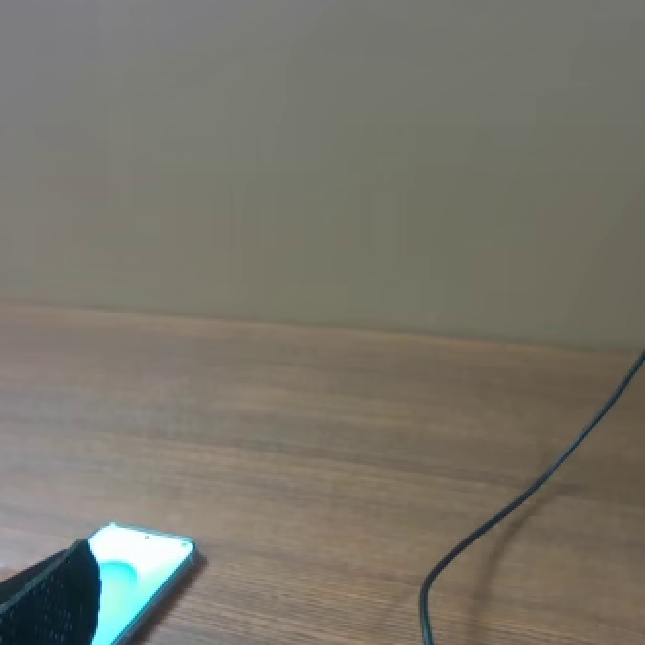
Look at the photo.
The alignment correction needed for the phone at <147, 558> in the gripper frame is 143 mm left and 177 mm down.
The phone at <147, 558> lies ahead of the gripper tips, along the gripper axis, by 195 mm.
